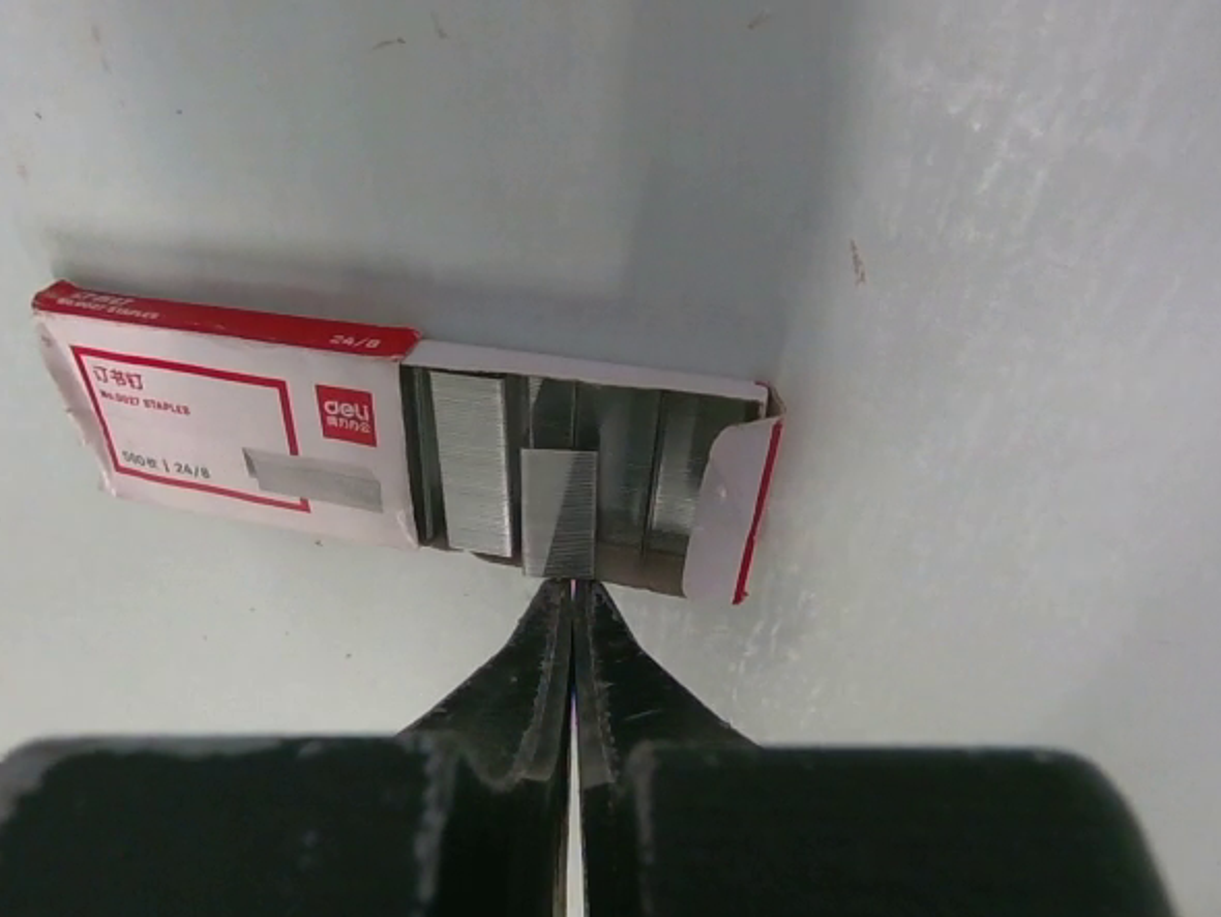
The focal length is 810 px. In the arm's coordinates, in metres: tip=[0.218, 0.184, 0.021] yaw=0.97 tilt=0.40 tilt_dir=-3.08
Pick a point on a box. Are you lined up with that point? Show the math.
Box: at (265, 419)
Going straight down, the gripper lands at: (583, 571)
Gap right in the picture ≈ -0.052 m
Gap up in the picture ≈ 0.033 m
Picture right, in the arm's axes = (cos(yaw), sin(yaw)) = (cos(0.97), sin(0.97)) = (0.565, 0.825)
Picture up, in the arm's axes = (-sin(yaw), cos(yaw)) = (-0.825, 0.565)
Move = gap right × picture right + gap up × picture up = -0.052 × (0.565, 0.825) + 0.033 × (-0.825, 0.565) = (-0.057, -0.024) m
Target = tip + move = (0.218, 0.184) + (-0.057, -0.024) = (0.161, 0.160) m
Length of the move = √((-0.057)² + (-0.024)²) = 0.062 m
Lined up (within 0.02 m)? 0.062 ≥ 0.02, so no
